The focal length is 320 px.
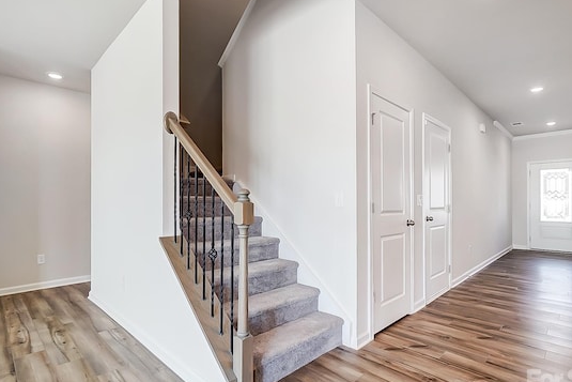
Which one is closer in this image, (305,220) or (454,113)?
(305,220)

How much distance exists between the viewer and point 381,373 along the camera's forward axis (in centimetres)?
205

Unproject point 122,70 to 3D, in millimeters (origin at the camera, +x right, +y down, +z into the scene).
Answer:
(-1501, -1108, 3030)

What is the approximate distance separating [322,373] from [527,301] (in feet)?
9.38

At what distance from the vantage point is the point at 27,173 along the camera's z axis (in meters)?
4.15

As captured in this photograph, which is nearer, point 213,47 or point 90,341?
point 90,341

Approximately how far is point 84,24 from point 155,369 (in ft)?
9.55

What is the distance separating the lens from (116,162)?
10.1 ft

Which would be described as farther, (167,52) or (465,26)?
(465,26)

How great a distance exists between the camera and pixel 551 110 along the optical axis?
545 centimetres

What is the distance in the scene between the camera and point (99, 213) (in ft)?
11.3

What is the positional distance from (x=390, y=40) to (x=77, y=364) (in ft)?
11.9

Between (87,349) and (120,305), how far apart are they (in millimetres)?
555

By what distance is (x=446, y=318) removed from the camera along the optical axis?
300 cm

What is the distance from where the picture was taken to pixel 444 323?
2876 millimetres

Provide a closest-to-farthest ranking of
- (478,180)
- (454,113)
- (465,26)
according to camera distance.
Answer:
(465,26), (454,113), (478,180)

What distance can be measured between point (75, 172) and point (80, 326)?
2.43 metres

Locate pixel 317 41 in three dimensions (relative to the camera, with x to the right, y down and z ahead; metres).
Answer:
(0.27, -1.29, 2.80)

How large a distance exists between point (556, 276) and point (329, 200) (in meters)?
4.32

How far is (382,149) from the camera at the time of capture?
277 cm

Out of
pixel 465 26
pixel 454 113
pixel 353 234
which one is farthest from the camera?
pixel 454 113

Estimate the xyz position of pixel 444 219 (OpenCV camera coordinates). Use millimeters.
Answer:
(1932, 354, 3818)

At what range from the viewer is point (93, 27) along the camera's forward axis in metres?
2.96
